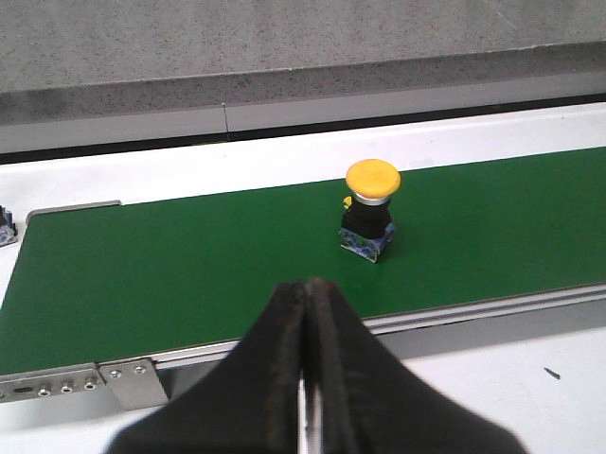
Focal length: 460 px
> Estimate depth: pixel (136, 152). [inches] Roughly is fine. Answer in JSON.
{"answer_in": 22}
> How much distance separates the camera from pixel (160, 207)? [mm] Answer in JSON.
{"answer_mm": 406}
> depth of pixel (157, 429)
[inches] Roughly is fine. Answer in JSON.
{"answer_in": 2}
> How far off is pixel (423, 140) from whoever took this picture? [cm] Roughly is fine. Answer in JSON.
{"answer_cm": 58}
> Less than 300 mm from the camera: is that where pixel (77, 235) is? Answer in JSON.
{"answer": false}
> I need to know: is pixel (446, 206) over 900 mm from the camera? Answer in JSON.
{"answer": false}
